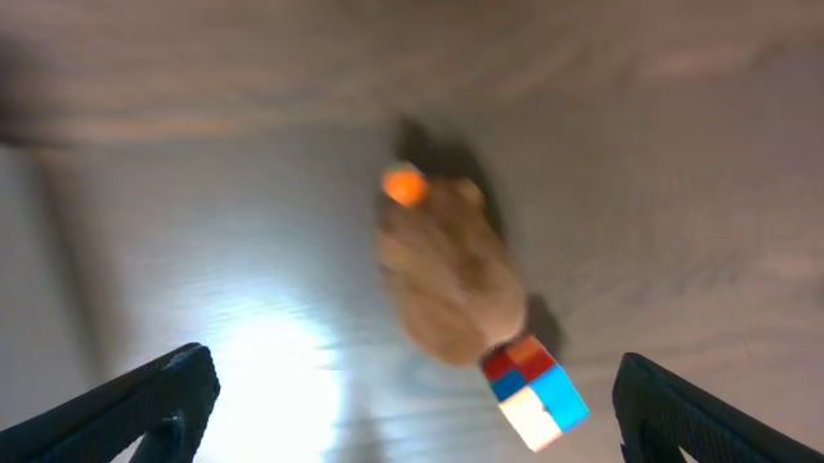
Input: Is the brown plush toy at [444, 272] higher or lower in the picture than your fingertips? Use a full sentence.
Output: The brown plush toy at [444, 272] is higher in the picture.
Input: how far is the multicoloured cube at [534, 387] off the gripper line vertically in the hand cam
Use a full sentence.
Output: Seen from the wrist camera, the multicoloured cube at [534, 387] sits off the gripper axis vertically, at 14.3cm down.
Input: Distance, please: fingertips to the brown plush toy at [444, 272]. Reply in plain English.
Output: Straight-line range from the fingertips to the brown plush toy at [444, 272]: 13.7cm.
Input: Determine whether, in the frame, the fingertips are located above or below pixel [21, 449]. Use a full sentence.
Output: The fingertips appear above pixel [21, 449] in the frame.
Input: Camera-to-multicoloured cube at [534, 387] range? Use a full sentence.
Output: The multicoloured cube at [534, 387] sits 28.2cm from the camera.
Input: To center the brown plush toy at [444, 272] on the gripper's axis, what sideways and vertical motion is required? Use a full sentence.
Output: The sideways and vertical offset from the gripper's axis to the brown plush toy at [444, 272] is 1.9cm right and 4.5cm down.
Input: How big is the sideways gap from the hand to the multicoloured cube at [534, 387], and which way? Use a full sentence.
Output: The lateral move that lines the hand up with the multicoloured cube at [534, 387] is 8.5cm right.
